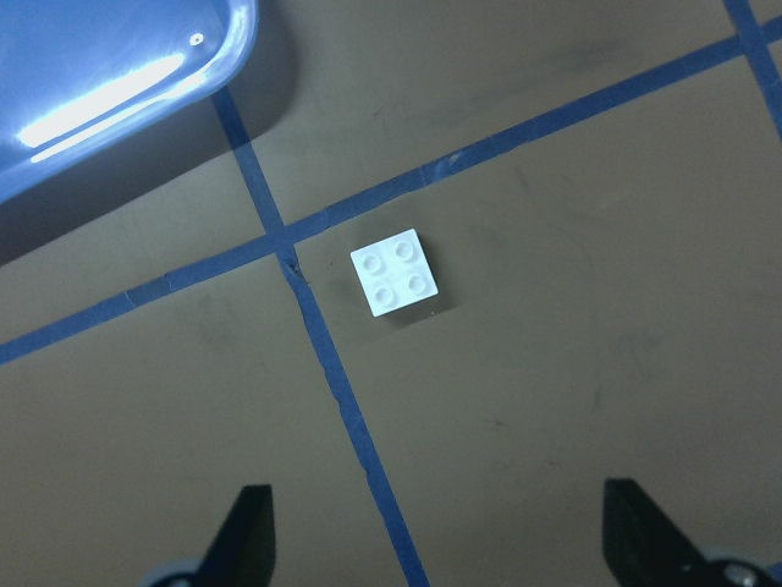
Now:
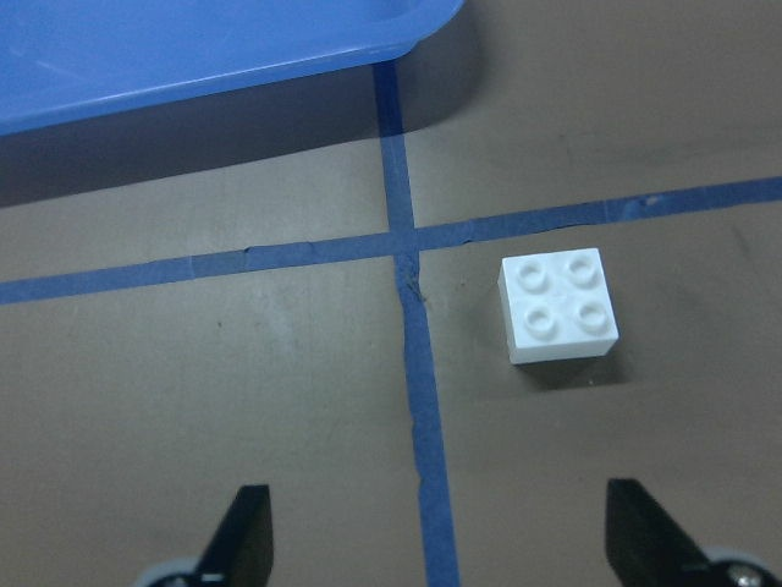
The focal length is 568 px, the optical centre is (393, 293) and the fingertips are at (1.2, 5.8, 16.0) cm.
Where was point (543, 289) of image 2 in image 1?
[382, 270]
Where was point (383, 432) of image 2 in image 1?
[306, 382]
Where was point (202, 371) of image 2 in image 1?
[171, 375]
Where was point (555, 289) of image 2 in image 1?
[390, 268]
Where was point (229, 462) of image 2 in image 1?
[217, 433]
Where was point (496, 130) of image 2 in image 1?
[323, 119]
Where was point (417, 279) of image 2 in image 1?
[298, 267]
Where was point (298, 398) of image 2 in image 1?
[245, 375]
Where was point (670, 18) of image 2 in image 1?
out of view
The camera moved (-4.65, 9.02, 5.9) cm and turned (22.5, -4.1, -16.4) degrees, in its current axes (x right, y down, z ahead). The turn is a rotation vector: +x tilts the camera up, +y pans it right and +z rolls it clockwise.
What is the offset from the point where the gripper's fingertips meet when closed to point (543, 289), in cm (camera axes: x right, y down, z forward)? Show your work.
Same point in image 1: (382, 270)
Lens distortion: small
With the camera's turn undone = (382, 270) rotated by (-22.5, 4.1, 16.4) degrees = (397, 502)
Parallax in y = 502 - 289 = 213 px
Pixels from centre = 502 - 293 = 209 px
Depth = (focal length * move down - pixels from centre * move ahead) / parallax = (568 * 9.02 - 209 * 5.9) / 213 = (5123.36 - 1233.1) / 213 = 3890.26 / 213 = 18.3 cm
Right of the camera = (x - centre x) * depth / focal length = (543 - 393) * 18.3 / 568 = 4.8 cm
Down from the camera = (y - centre y) * depth / focal length = (289 - 293) * 18.3 / 568 = -0.1 cm
From the fingertips = (right, down, depth) - fingertips = (4.8, -0.1, 18.3) - (1.2, 5.8, 16.0) = (3.6, -5.9, 2.3) cm
Between the fingers? no
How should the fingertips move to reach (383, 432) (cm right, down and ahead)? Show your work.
Same point in image 1: (306, 382)
Lens distortion: small
With the camera's turn undone = (306, 382) rotated by (-22.5, 4.1, 16.4) degrees = (278, 605)
Parallax in y = 605 - 432 = 173 px
Pixels from centre = 605 - 293 = 312 px
Depth = (focal length * move down - pixels from centre * move ahead) / parallax = (568 * 9.02 - 312 * 5.9) / 173 = (5123.36 - 1840.8) / 173 = 3282.56 / 173 = 19.0 cm
Right of the camera = (x - centre x) * depth / focal length = (383 - 393) * 19.0 / 568 = -0.3 cm
Down from the camera = (y - centre y) * depth / focal length = (432 - 293) * 19.0 / 568 = 4.6 cm
From the fingertips = (right, down, depth) - fingertips = (-0.3, 4.6, 19.0) - (1.2, 5.8, 16.0) = (-1.5, -1.2, 3.0) cm
Between the fingers? no
